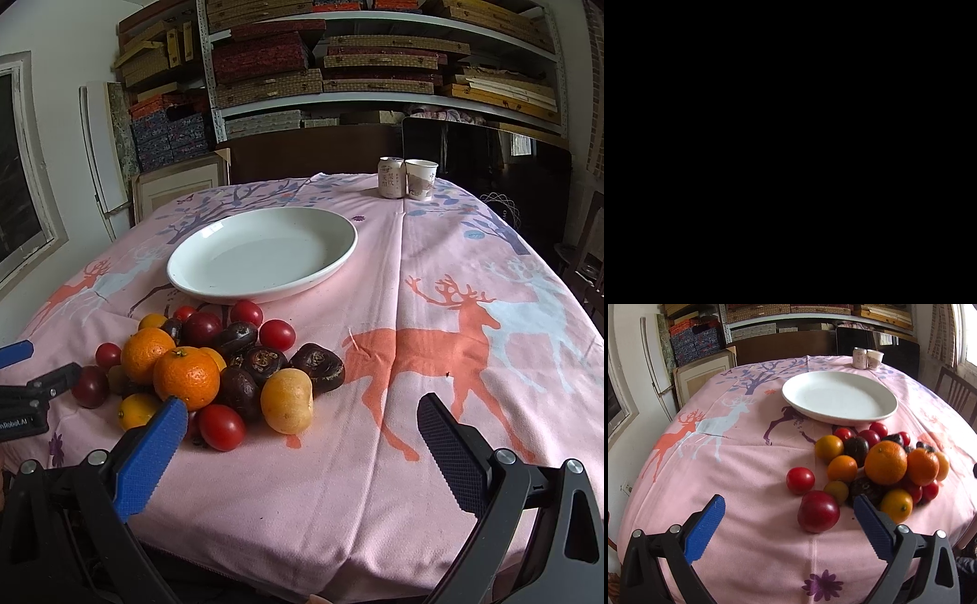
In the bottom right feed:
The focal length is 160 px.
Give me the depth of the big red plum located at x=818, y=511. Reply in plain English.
The z-distance from the camera to the big red plum located at x=818, y=511 is 0.125 m.
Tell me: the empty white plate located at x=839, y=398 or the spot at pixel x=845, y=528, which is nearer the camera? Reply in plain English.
Between the empty white plate located at x=839, y=398 and the spot at pixel x=845, y=528, the one closer to the camera is the spot at pixel x=845, y=528.
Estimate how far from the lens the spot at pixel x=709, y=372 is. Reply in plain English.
The spot at pixel x=709, y=372 appears at a camera distance of 1.100 m.
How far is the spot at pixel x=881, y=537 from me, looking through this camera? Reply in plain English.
In camera coordinates, the spot at pixel x=881, y=537 has a depth of 0.065 m.
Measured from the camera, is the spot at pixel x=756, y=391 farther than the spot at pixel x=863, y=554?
Yes
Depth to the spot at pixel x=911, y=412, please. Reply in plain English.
The depth of the spot at pixel x=911, y=412 is 0.292 m.
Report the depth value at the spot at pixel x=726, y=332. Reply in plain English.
Measured from the camera, the spot at pixel x=726, y=332 is 0.962 m away.
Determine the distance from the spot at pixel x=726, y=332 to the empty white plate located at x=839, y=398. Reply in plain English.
From the spot at pixel x=726, y=332 to the empty white plate located at x=839, y=398 it is 1.301 m.
